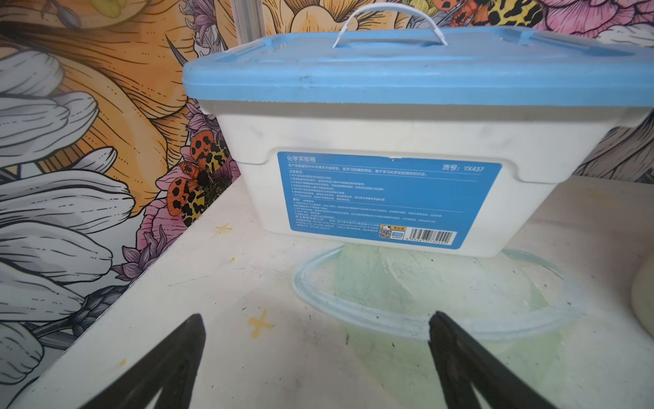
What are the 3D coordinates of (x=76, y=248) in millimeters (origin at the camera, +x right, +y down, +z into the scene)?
(-244, 48, 230)

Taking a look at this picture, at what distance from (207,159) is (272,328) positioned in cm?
28.4

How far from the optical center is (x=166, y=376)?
0.073 meters

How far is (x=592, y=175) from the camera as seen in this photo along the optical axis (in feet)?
1.215

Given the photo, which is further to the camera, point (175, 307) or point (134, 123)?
point (134, 123)

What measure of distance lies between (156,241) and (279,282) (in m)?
0.200

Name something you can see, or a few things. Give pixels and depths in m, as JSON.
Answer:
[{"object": "blue-lidded storage box", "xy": [389, 169], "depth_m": 0.186}]

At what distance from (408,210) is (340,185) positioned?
66 millimetres

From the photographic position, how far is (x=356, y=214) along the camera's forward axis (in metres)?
0.226

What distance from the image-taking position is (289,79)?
0.143 m

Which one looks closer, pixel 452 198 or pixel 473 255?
pixel 452 198

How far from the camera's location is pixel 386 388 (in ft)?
0.552

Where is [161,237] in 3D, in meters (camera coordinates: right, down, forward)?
(-0.221, 0.051, 0.320)

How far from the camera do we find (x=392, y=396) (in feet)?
0.540

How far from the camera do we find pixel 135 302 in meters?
0.224

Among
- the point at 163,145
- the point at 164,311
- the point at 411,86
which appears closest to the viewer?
the point at 411,86

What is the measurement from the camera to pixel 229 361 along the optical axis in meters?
0.186

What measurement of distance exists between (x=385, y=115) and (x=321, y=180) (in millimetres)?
76
